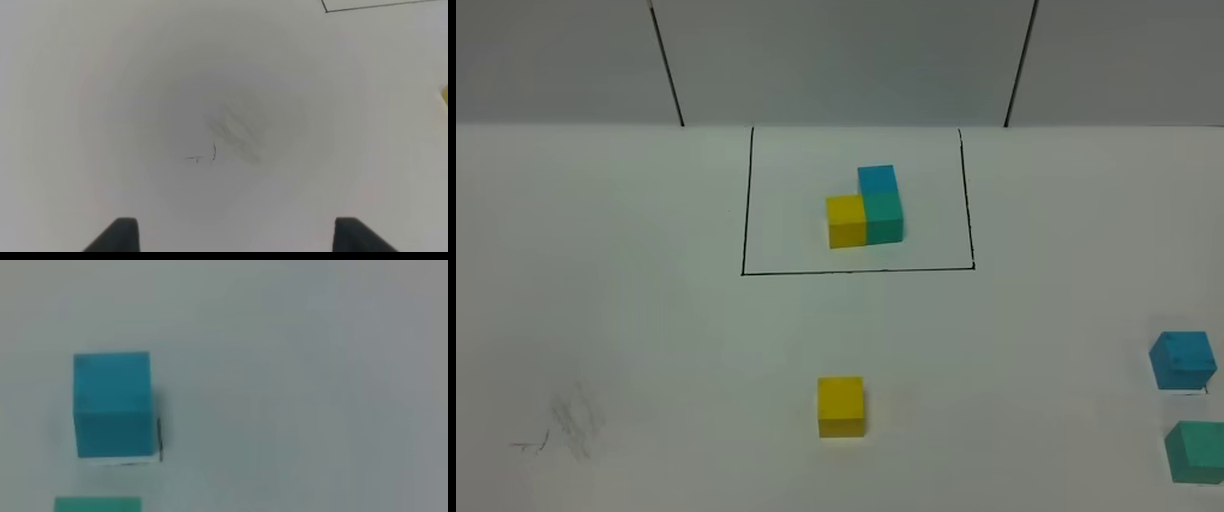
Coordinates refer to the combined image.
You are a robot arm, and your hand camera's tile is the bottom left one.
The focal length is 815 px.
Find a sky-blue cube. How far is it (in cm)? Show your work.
Pixel: (113, 402)
Endpoints: (113, 353), (117, 458)
Size in pixels = √((117 - 113)² + (458 - 353)²) = 105 px
Physical size ≈ 5.6 cm
Distance = focal length · physical size / size in pixels = 815 · 5.6 / 105 = 43.5 cm
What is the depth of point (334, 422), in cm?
46.1
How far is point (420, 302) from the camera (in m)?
0.523
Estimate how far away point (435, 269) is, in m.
0.543
